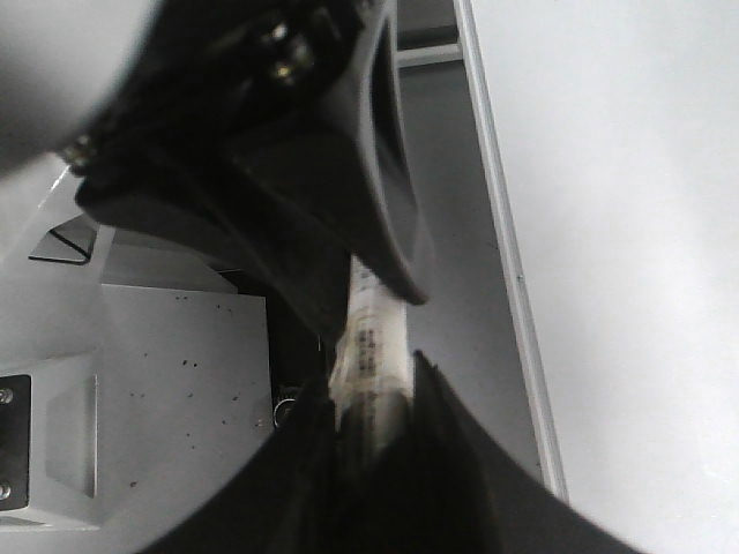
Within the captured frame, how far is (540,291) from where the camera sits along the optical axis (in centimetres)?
39.7

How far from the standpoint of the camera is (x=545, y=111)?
0.399m

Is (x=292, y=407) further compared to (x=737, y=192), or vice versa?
(x=737, y=192)

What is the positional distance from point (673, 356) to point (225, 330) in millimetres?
579

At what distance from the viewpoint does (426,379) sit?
4.29 inches

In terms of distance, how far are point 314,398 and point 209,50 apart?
0.059 metres

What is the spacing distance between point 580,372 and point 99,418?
425mm

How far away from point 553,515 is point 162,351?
0.613 metres

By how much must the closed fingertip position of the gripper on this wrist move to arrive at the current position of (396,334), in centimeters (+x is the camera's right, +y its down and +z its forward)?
(0.4, -1.6, 1.3)

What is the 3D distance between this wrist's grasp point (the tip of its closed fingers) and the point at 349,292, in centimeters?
3.9

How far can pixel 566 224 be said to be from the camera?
38.1 cm

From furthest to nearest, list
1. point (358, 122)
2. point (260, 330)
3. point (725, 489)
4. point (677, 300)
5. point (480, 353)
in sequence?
point (480, 353), point (260, 330), point (677, 300), point (725, 489), point (358, 122)

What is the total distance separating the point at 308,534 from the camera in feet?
0.209

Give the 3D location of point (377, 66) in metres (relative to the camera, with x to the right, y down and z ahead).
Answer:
(0.002, -0.038, 0.108)

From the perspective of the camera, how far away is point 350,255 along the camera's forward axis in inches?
5.64

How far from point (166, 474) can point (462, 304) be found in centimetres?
64.3

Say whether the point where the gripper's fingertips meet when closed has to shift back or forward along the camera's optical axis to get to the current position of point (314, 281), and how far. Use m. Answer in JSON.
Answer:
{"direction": "forward", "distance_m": 0.024}

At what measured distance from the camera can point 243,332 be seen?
0.821m

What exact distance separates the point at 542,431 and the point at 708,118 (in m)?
0.217

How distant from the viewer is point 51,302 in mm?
501

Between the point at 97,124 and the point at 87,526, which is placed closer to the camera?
the point at 97,124

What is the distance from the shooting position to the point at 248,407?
80.0 centimetres

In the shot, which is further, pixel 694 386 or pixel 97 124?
pixel 694 386

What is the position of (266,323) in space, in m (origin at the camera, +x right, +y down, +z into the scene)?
(-0.160, 0.096, 0.911)

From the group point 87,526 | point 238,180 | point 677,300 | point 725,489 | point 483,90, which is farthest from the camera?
point 87,526

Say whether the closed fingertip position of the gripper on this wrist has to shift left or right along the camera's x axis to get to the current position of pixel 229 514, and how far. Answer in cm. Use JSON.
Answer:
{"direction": "left", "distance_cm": 1.9}

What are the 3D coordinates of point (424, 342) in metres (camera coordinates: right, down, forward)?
(0.111, 0.149, 1.078)
